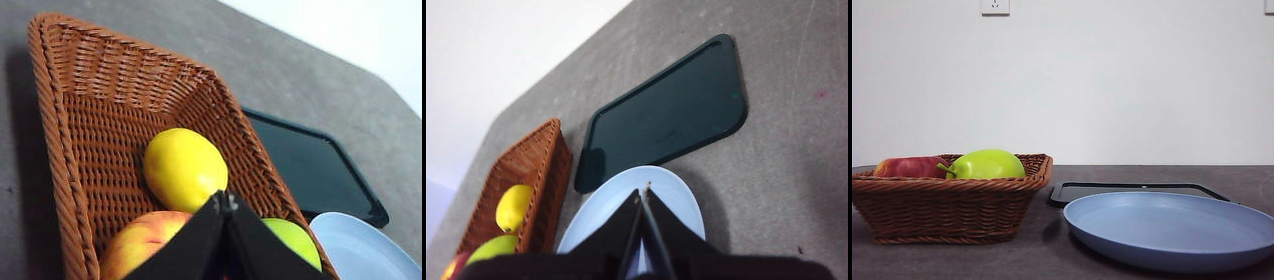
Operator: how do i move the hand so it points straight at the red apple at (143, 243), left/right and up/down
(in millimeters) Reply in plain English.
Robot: Move the gripper 41 mm to the left and 69 mm down.
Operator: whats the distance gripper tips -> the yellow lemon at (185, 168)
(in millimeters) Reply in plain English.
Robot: 195 mm.
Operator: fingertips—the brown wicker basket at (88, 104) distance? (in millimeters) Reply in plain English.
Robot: My estimate: 289 mm.
